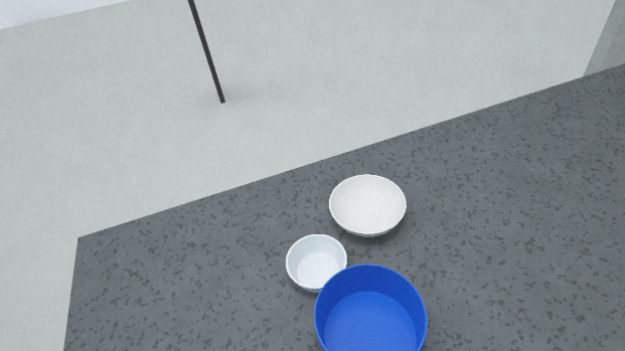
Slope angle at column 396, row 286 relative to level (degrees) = 85 degrees
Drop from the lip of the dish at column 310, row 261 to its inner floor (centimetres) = 4.0cm
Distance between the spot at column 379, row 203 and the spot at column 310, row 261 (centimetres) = 20.3cm
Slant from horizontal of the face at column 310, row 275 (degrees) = 0 degrees
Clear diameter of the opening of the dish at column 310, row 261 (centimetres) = 10.8cm
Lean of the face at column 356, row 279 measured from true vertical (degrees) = 6 degrees
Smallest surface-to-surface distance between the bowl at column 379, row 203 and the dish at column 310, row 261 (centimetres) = 2.8cm
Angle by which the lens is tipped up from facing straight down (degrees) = 44 degrees
